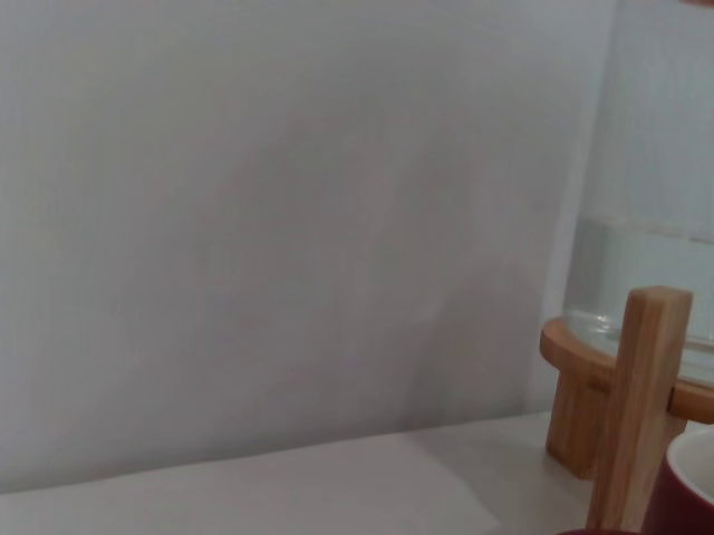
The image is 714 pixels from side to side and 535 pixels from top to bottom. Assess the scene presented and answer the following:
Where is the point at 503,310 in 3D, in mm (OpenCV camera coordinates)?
(109, 28, 480)

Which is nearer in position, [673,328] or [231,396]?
[673,328]

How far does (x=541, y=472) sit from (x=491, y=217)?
0.537ft

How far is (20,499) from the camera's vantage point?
320 mm

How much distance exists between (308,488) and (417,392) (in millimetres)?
122

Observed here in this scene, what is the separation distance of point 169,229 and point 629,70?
0.783 ft

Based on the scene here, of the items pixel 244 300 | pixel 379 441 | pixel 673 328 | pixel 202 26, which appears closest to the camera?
pixel 673 328

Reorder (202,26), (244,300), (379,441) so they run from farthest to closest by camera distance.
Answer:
(379,441), (244,300), (202,26)

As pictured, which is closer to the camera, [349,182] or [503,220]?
[349,182]

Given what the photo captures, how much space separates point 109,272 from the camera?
13.07 inches

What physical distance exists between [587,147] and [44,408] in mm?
381

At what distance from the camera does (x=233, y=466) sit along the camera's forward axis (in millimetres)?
376

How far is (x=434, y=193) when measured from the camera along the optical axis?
42.2 centimetres

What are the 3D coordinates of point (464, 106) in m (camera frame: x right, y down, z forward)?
(0.070, -0.101, 0.416)

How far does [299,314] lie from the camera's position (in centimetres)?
39.4

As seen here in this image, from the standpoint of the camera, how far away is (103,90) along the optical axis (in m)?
0.309

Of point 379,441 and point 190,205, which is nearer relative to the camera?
point 190,205

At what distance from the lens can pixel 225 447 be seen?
1.280 ft

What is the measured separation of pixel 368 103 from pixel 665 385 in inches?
8.31

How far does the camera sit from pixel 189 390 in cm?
37.0

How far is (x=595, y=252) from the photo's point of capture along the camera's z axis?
0.317 m

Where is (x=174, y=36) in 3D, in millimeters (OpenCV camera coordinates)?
(-81, -109, 319)

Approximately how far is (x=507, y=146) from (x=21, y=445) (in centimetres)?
32.8
